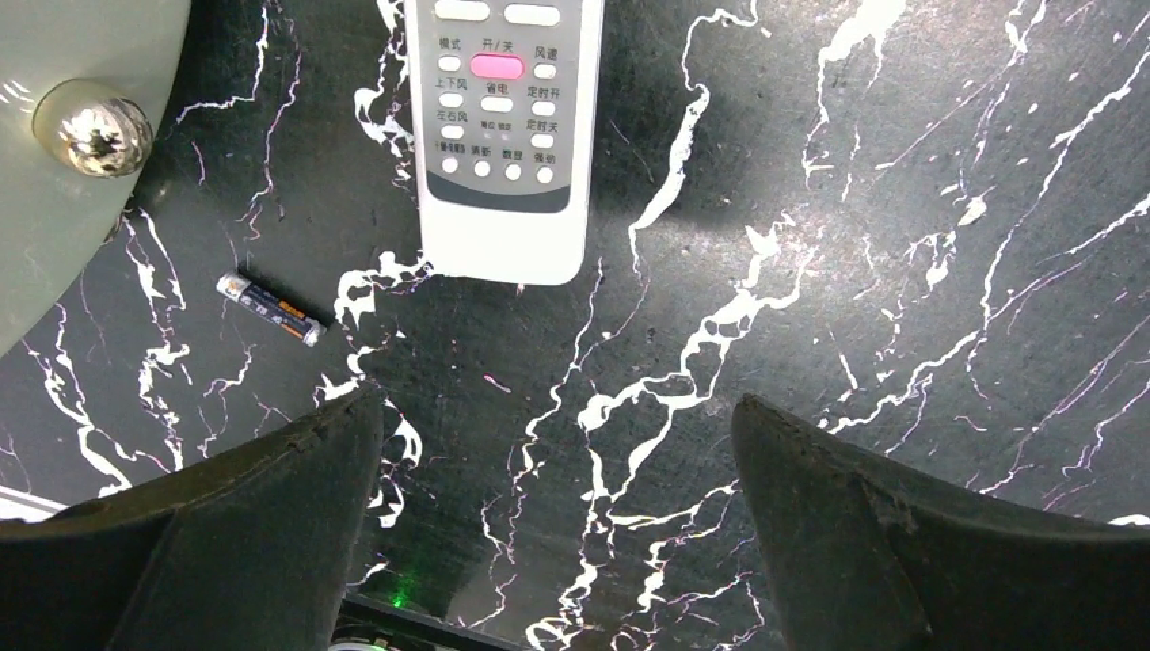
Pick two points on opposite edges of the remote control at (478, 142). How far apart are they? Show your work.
Real size ≈ 5.3 cm
Endpoints: (415, 142), (591, 142)
Apparent size = 591 − 415 = 176 px
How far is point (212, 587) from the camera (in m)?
0.078
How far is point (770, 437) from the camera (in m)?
0.123
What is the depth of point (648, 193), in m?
0.190
